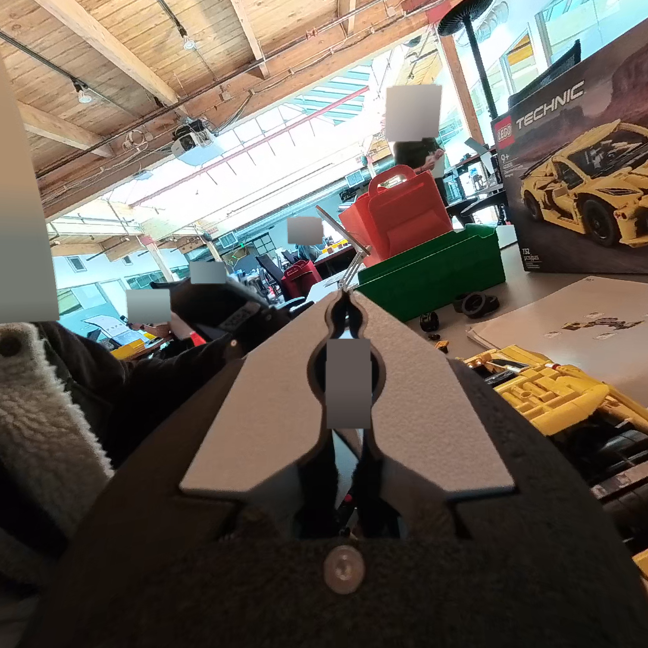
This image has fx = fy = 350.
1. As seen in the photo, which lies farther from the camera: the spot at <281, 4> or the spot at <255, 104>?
Measured from the camera, the farther of the spot at <281, 4> and the spot at <255, 104> is the spot at <255, 104>.
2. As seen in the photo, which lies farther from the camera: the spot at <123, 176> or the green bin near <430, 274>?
Measured from the camera, the farther of the spot at <123, 176> and the green bin near <430, 274> is the spot at <123, 176>.
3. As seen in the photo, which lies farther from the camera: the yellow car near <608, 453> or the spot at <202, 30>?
Measured from the camera, the farther of the yellow car near <608, 453> and the spot at <202, 30> is the spot at <202, 30>.
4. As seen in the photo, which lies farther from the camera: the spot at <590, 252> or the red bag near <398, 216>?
Measured from the camera, the farther of the spot at <590, 252> and the red bag near <398, 216> is the red bag near <398, 216>.
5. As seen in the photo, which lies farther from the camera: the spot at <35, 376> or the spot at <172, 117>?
Measured from the camera, the farther of the spot at <35, 376> and the spot at <172, 117> is the spot at <172, 117>.
